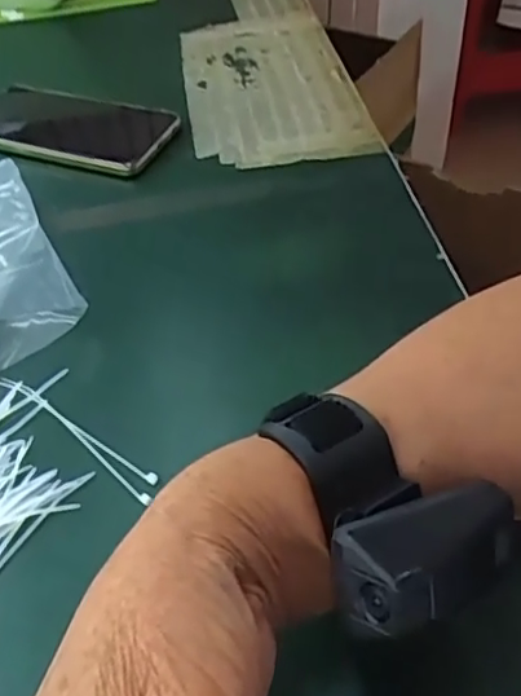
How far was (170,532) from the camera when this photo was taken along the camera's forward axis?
217 millimetres

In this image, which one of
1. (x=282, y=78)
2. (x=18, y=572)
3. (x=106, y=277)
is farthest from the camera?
(x=282, y=78)

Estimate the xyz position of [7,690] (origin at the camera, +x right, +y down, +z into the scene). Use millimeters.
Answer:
(-99, 133, 287)

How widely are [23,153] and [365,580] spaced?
17.12 inches

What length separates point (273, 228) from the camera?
1.502 ft

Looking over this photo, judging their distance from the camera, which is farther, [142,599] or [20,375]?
[20,375]

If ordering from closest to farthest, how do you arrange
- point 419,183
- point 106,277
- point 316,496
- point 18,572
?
1. point 316,496
2. point 18,572
3. point 106,277
4. point 419,183

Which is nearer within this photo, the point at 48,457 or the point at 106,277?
the point at 48,457

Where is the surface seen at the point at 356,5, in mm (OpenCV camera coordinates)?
(186, -665, 1428)

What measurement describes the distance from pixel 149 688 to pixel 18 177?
1.360 ft

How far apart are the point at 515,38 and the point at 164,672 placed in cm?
180.3

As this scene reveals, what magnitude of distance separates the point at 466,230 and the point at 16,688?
0.814 meters

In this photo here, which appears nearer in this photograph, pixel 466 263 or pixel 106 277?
pixel 106 277

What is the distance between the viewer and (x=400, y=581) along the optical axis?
208 mm

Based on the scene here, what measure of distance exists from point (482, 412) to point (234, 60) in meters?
0.449

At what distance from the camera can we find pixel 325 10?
4.553 feet

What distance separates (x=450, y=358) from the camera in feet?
0.932

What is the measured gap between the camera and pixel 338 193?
19.23 inches

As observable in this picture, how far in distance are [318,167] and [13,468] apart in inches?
11.38

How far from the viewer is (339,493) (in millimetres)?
245

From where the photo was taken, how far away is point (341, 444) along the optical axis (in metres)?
0.248

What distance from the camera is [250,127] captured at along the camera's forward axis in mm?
540

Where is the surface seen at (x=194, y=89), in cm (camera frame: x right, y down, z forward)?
(-5.3, -20.9, 59.1)
